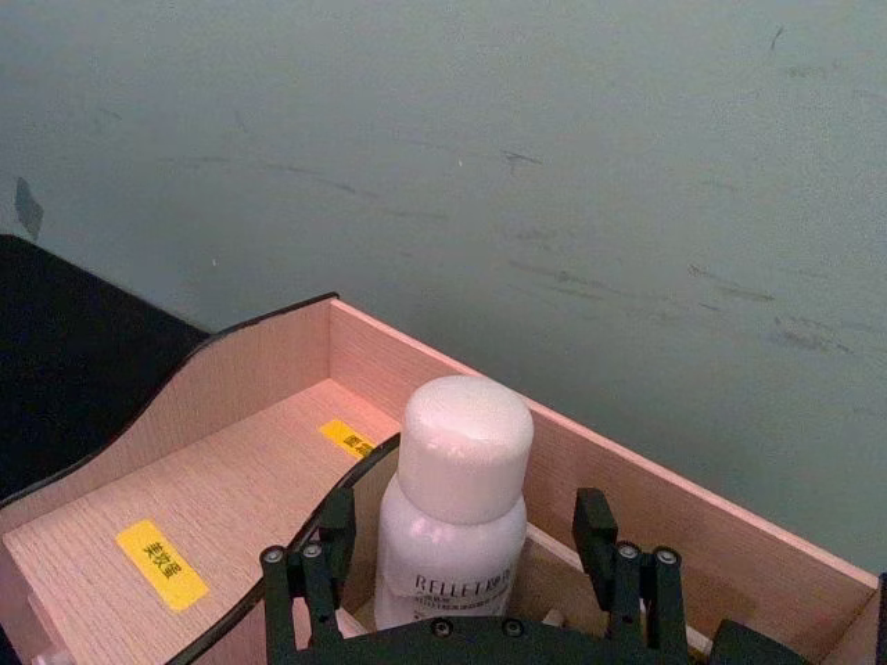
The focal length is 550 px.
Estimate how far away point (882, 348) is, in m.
0.242
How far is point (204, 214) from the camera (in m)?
0.469
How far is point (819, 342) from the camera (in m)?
0.254
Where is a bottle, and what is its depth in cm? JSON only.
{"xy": [453, 511], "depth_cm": 14.1}
